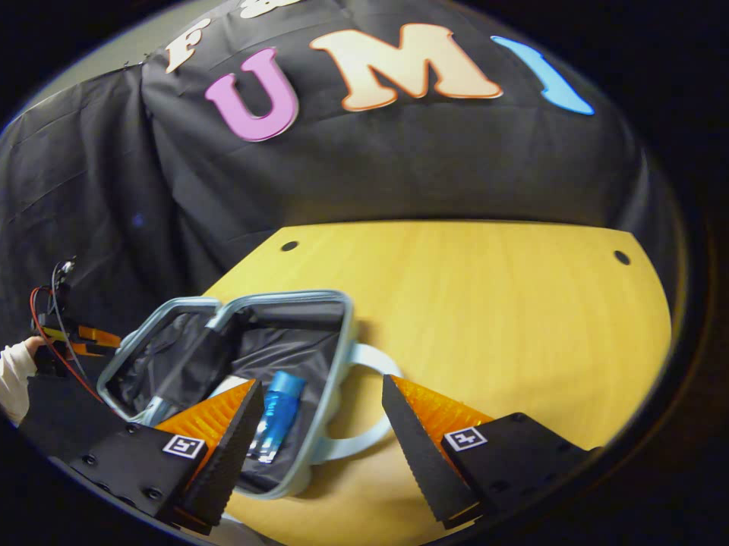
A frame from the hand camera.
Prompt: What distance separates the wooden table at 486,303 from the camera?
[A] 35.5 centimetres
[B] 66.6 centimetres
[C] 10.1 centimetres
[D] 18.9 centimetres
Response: A

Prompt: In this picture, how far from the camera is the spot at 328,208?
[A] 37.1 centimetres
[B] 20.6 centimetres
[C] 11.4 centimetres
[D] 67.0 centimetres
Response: D

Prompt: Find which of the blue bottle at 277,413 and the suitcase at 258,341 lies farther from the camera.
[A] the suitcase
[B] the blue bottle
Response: A

